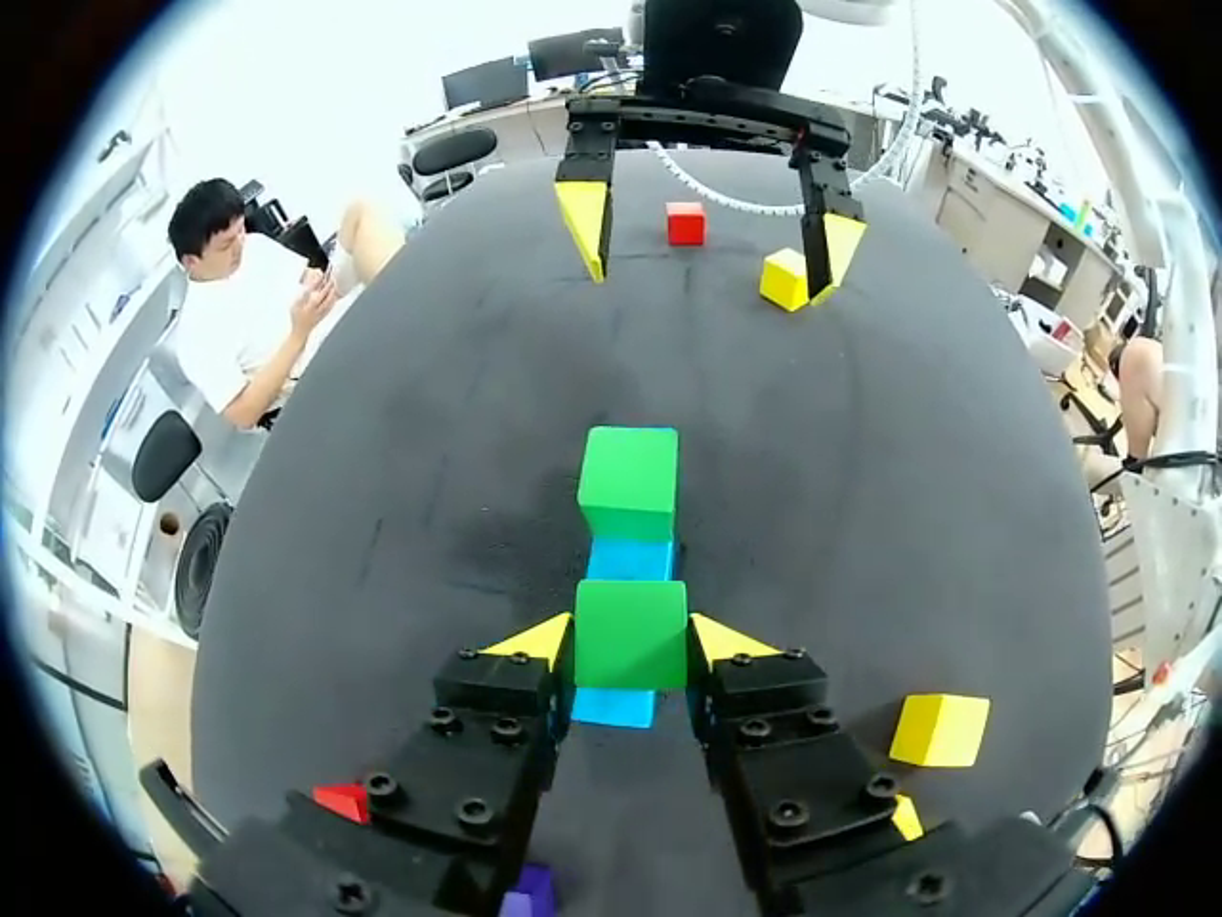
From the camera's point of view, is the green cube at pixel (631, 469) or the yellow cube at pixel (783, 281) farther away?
The yellow cube sits farther back.
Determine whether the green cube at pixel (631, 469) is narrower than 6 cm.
yes
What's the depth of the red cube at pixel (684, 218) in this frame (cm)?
It's roughly 28.3 cm from the lens.
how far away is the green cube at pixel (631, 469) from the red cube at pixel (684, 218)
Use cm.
~25.8 cm
